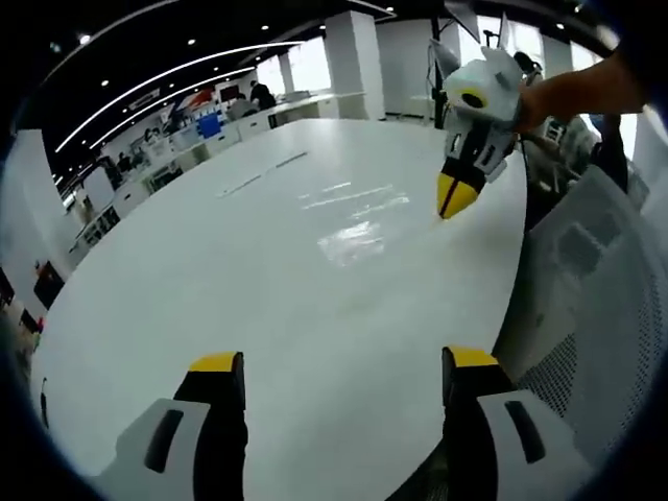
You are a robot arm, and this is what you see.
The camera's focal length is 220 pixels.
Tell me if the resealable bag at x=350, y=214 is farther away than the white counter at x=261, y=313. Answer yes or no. yes
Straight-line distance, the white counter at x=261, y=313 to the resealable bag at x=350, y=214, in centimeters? about 19.4 centimeters
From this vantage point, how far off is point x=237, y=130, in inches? about 82.3 inches
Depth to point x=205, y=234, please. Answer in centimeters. about 36.2 centimeters
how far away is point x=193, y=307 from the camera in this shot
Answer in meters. about 0.240 meters
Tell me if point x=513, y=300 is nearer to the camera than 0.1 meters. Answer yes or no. no
